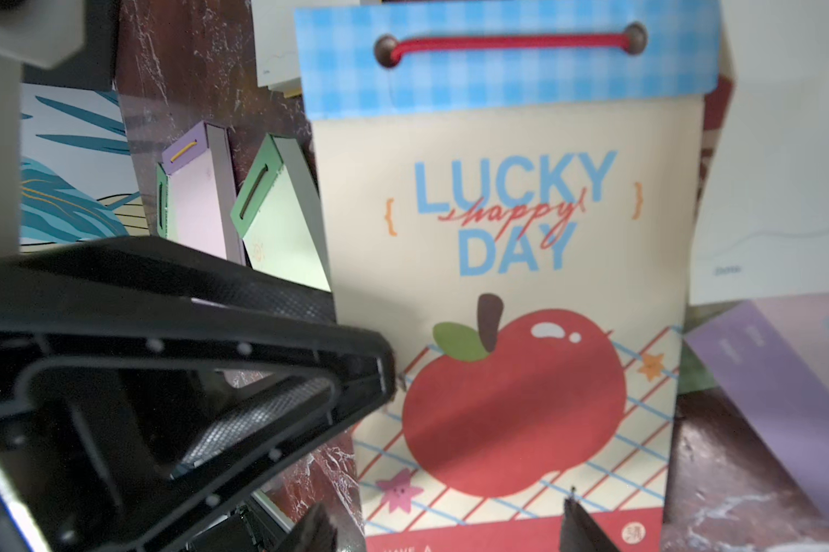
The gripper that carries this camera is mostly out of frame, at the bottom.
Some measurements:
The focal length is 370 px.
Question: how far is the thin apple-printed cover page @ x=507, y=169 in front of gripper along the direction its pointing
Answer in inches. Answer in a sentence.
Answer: Along the tool axis, the thin apple-printed cover page @ x=507, y=169 sits beyond the tool tip by 1.2 inches.

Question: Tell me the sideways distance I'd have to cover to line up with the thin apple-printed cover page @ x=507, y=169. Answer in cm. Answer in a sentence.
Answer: The lateral move that lines the hand up with the thin apple-printed cover page @ x=507, y=169 is 1.5 centimeters to the right.

